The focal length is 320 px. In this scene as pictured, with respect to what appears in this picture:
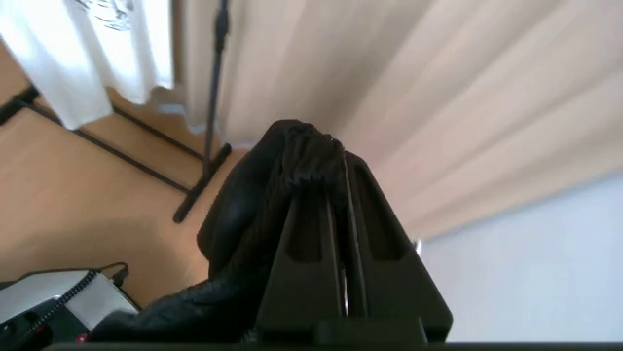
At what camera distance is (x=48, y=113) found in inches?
48.07

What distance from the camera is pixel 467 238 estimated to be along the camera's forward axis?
1159 mm

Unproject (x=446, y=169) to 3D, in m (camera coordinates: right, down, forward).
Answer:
(0.431, -0.021, 1.017)

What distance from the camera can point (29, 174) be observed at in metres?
1.127

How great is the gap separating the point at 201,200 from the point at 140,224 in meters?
0.235

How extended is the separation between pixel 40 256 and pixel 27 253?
3.9 cm

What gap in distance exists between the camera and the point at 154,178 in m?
1.269

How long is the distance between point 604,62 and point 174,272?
1.323 metres

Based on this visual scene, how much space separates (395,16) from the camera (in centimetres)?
70.4

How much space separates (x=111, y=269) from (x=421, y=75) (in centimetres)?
116.0

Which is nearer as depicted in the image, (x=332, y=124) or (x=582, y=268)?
(x=582, y=268)

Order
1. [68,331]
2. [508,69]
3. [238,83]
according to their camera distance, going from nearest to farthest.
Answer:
[508,69] → [68,331] → [238,83]

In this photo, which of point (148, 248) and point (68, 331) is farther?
point (148, 248)

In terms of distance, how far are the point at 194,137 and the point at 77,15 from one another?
27.85 inches

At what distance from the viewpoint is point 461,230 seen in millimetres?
1209

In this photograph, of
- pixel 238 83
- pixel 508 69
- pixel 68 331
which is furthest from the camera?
pixel 238 83

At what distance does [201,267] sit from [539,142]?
1148mm

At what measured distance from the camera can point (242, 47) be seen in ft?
3.061

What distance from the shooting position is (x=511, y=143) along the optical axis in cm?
84.3

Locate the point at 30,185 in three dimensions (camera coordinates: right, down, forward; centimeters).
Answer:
(-100.0, 3.6, 111.4)

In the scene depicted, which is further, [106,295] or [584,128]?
[106,295]

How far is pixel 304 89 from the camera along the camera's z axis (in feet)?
3.126

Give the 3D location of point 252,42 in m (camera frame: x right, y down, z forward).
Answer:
(-0.169, -0.382, 0.911)
